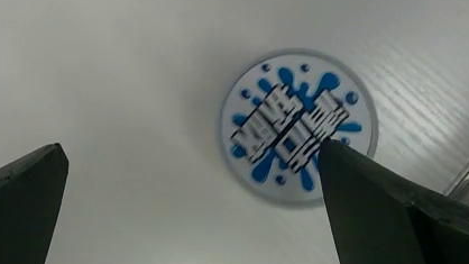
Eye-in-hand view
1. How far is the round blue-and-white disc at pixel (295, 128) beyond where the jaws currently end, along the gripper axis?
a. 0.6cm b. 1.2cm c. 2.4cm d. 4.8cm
c. 2.4cm
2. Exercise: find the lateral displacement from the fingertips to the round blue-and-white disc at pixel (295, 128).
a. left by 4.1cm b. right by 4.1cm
b. right by 4.1cm
